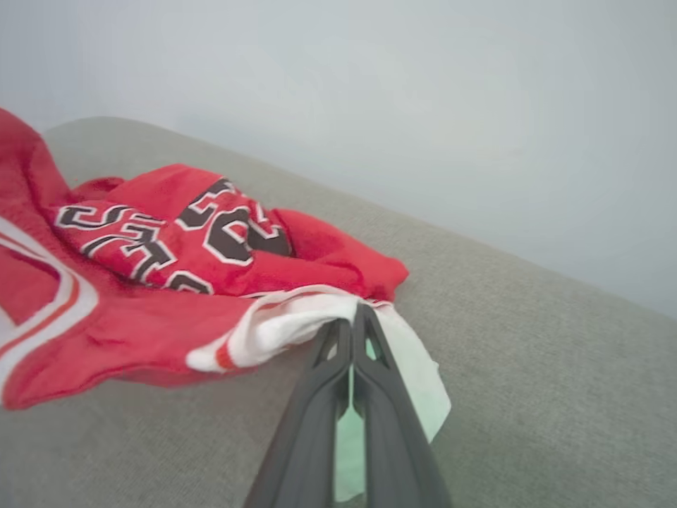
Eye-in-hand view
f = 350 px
Let me know how far beyond the surface at column 126, row 441 the surface at column 518, row 300 sits along the viewing direction. No need to be exact. 7 cm.
Of the surface at column 522, row 274 and the surface at column 405, row 46, which sits deeper in the scene? The surface at column 405, row 46.
Is the camera closer to the surface at column 615, row 418 than to the surface at column 155, row 197? Write 1 for yes and 0 for no. 1
Taking depth into account, what's the distance between the surface at column 126, row 441 and the surface at column 155, row 197? No need to be exact. 16 cm.
So how far away from us is the surface at column 417, row 290 in this picture? No need to be exact. 27 cm.
